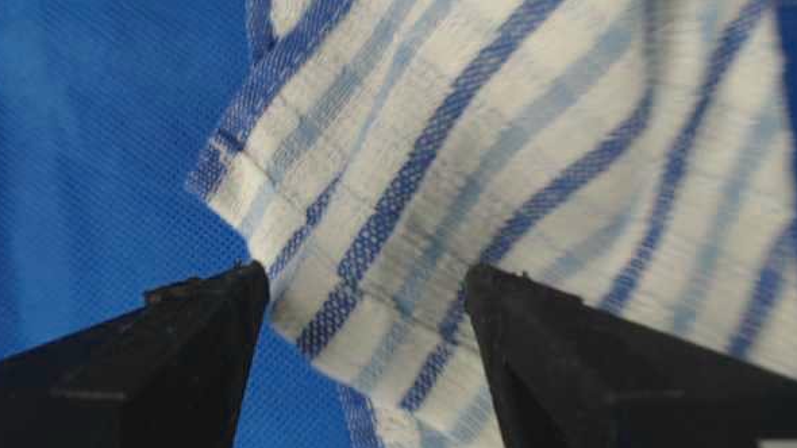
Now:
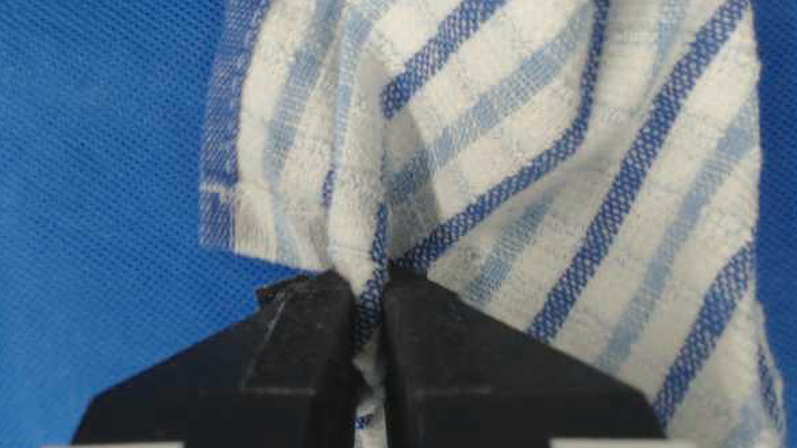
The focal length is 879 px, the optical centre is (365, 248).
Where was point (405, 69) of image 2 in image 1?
[461, 72]
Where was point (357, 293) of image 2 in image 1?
moved
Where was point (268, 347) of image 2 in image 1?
on the gripper
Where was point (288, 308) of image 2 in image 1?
on the gripper
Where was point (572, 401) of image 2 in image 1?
on the gripper
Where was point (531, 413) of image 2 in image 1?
on the gripper
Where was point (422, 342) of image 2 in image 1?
on the gripper
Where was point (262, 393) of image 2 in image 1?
on the gripper
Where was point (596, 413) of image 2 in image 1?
on the gripper
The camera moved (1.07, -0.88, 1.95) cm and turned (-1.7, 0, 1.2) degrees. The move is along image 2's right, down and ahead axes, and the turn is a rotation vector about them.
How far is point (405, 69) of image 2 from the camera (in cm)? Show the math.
Same point in image 1: (461, 72)
Lens distortion: small
With the camera's turn undone = (461, 72) rotated by (1.7, 0, -1.2) degrees = (458, 43)
Disparity in x = 458 − 405 = 53 px
Pixels from centre = 458 − 365 = 93 px
Depth = (focal length × move right − pixels from centre × move ahead) / disparity = (879 × 1.07 − 93 × 1.95) / 53 = (940.53 − 181.35) / 53 = 759.18 / 53 = 14.3 cm
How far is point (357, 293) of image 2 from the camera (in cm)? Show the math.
Same point in image 1: it moved, so can't triangulate
Depth by eye ≈ 13.5 cm
